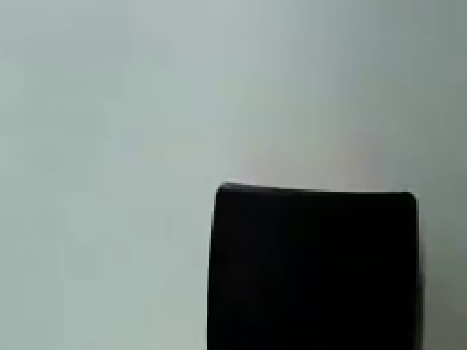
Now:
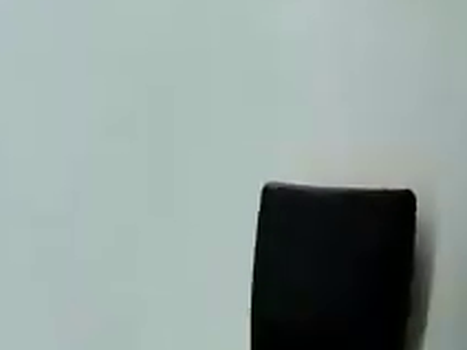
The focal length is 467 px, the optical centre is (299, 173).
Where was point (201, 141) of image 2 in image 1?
[111, 143]
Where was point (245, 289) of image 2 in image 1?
[185, 323]
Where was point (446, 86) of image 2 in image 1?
[402, 60]
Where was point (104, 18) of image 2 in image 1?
out of view
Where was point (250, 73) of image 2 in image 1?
[165, 56]
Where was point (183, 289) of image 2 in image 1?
[109, 329]
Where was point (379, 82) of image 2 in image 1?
[324, 58]
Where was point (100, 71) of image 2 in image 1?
out of view
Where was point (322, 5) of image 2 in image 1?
out of view
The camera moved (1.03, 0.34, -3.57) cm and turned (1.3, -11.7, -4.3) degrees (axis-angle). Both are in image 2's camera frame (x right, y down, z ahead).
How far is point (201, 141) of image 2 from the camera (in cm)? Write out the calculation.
Match in image 1: (111, 143)
Lens distortion: too large to triangulate
Depth ≈ 20.1 cm
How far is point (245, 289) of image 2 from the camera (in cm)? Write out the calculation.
Match in image 1: (185, 323)
Lens distortion: too large to triangulate
Depth ≈ 17.7 cm
